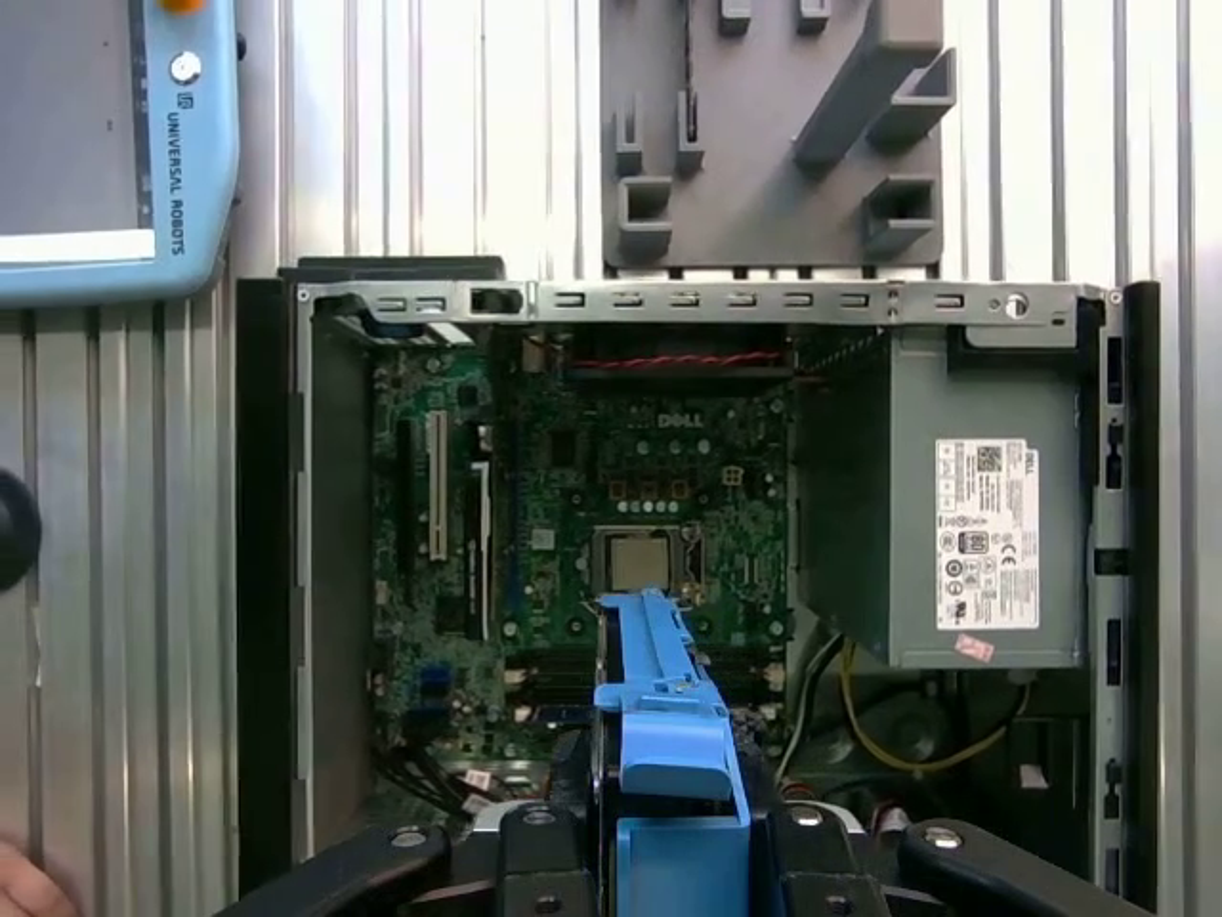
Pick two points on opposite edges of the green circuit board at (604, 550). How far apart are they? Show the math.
True size ~ 24.2 cm
Endpoints: (375, 550), (785, 550)
Size in pixels = 785 - 375 = 410 px
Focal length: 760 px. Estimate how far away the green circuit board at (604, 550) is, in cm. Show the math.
Distance = focal length * true size / size in pixels = 760 * 24.2 / 410 = 44.9 cm
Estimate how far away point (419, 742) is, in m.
0.413
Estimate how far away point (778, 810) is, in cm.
11.2
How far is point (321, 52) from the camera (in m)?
0.459
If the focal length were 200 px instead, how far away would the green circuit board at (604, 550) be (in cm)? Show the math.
Distance = focal length * true size / size in pixels = 200 * 24.2 / 410 = 11.8 cm
